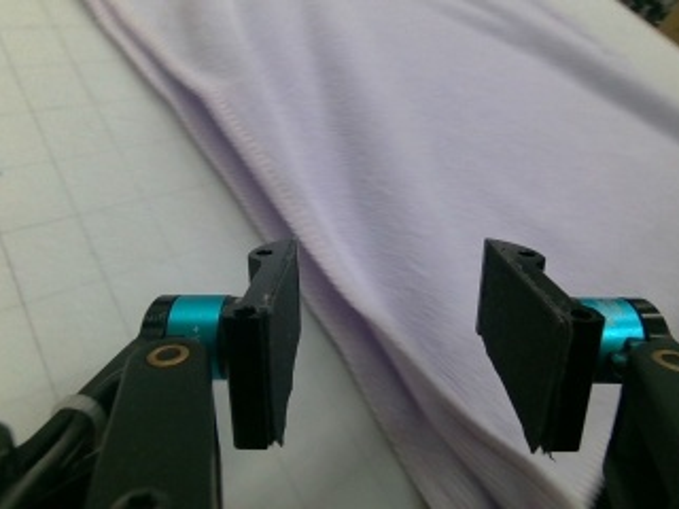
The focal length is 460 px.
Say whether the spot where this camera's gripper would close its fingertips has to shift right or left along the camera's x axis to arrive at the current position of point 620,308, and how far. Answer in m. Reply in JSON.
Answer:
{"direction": "right", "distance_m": 0.037}

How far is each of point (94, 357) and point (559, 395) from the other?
10.5cm

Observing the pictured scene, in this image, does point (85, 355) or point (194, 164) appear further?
point (194, 164)

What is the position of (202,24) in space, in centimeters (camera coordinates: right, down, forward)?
(-6.4, -10.8, 21.5)

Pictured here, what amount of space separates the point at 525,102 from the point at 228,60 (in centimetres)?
17.3

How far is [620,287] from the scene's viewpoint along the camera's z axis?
0.196m

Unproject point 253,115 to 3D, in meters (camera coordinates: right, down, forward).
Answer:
(-0.034, -0.056, 0.185)

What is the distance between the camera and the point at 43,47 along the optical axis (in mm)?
174

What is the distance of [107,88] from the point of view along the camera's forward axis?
172mm

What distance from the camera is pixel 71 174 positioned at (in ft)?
0.472

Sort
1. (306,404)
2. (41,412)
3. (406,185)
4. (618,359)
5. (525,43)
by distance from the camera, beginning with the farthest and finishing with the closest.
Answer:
(525,43) > (406,185) > (306,404) > (41,412) > (618,359)

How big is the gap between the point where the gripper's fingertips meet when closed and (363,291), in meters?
0.036

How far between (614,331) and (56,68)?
0.637 feet

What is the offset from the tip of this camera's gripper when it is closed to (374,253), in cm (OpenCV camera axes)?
(0.1, -0.8, 4.9)

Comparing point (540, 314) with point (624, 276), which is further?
point (624, 276)

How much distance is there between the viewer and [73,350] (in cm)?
11.4

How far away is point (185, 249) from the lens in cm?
14.1

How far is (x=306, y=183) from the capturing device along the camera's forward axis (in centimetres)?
17.2

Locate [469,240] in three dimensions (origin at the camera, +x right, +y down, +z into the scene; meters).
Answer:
(0.052, -0.005, 0.181)

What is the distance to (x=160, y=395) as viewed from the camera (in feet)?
0.199

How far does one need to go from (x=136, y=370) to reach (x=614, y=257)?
0.211 m

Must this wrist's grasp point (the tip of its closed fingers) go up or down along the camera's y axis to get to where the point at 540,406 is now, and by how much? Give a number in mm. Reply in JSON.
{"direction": "down", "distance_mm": 17}

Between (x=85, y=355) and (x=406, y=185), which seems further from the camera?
(x=406, y=185)

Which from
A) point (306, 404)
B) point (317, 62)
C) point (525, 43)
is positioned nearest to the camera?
point (306, 404)

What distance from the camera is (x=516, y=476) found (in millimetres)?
109

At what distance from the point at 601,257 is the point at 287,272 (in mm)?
172

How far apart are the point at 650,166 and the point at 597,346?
0.267m
